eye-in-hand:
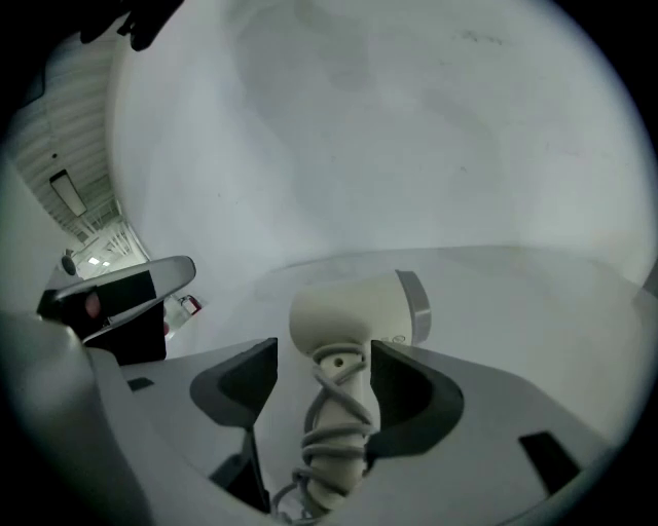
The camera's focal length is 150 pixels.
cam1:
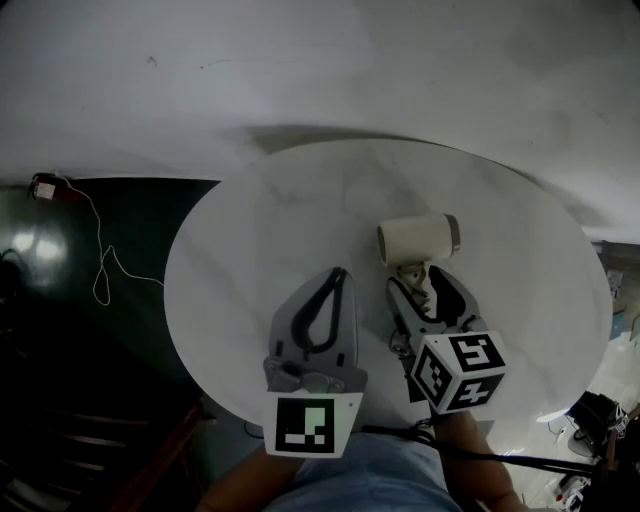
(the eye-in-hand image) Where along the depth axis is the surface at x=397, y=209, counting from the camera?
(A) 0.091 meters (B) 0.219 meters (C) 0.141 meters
B
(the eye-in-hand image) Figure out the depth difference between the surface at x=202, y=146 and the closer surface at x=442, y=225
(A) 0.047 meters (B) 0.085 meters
A
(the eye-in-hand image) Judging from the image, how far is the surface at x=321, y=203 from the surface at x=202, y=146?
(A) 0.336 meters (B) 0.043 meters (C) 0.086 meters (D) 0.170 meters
A
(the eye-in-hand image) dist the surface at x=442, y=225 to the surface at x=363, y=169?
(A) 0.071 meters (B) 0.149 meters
B
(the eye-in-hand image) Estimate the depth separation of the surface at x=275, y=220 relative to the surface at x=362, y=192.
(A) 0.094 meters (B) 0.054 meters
A
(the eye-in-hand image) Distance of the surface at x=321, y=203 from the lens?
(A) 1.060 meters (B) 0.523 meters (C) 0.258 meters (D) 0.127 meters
C
